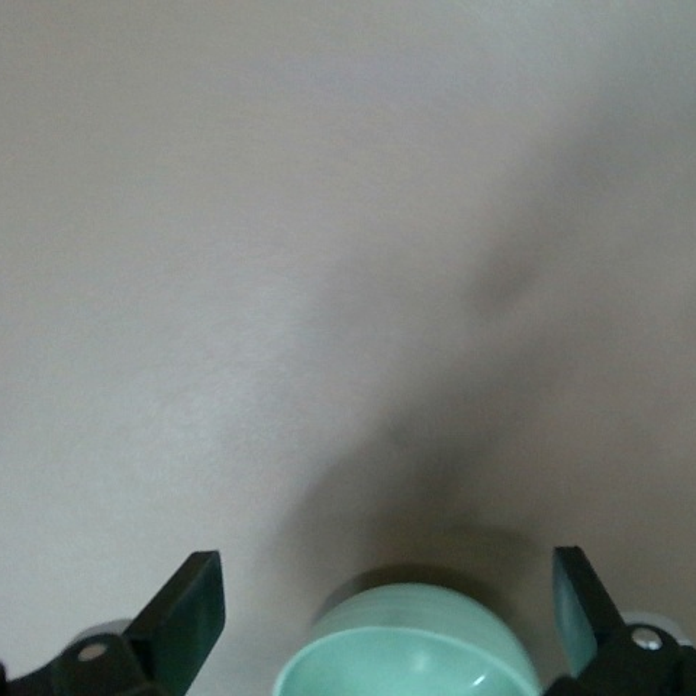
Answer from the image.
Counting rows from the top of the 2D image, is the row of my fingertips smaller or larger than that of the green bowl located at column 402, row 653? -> The row number is smaller for the fingertips.
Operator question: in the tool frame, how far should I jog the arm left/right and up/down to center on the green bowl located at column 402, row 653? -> Move 1 mm left and 116 mm down.
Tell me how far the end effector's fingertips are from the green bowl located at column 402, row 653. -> It's 166 mm.
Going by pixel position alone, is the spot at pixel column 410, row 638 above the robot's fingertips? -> No.
